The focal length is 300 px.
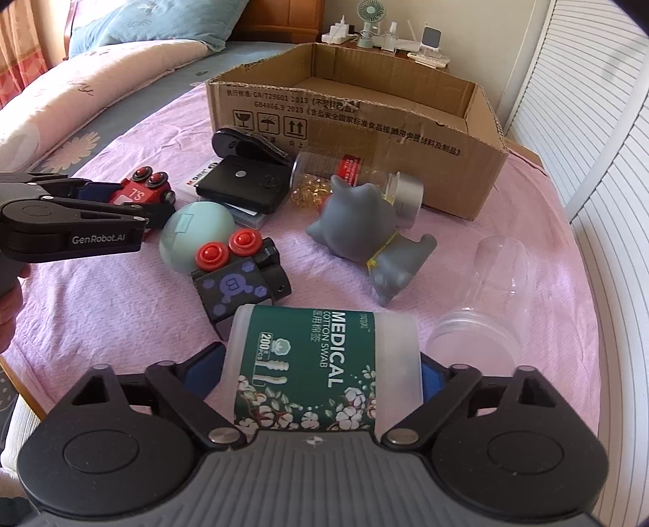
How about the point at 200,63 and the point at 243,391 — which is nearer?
the point at 243,391

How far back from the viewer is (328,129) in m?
0.214

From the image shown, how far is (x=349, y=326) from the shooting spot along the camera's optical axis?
0.423 ft

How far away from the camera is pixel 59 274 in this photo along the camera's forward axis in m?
0.177

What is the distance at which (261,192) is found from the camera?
0.686 feet

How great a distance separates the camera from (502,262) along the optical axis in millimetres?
215

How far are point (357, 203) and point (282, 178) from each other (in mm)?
81

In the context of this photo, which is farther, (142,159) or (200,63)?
(200,63)

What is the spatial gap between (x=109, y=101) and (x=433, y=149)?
74.9cm

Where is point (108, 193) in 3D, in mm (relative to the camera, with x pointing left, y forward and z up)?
(164, 194, 67)

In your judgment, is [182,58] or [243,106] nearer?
[243,106]

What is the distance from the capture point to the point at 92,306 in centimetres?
16.7

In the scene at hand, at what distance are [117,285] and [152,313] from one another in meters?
0.040

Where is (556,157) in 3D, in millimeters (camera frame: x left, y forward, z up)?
(-680, 594, 338)

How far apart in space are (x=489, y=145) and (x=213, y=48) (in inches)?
38.55

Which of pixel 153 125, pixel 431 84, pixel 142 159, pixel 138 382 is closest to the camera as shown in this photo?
pixel 138 382

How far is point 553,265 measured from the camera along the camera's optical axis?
0.719ft

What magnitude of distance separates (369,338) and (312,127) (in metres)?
0.171

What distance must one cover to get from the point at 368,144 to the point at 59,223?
0.682ft

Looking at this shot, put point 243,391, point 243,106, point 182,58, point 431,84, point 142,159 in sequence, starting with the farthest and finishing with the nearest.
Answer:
point 182,58
point 431,84
point 142,159
point 243,106
point 243,391

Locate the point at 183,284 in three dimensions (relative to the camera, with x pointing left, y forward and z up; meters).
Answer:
(0.085, 0.184, -0.004)

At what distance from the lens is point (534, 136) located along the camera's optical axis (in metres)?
0.743

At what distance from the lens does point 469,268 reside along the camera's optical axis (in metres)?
0.209
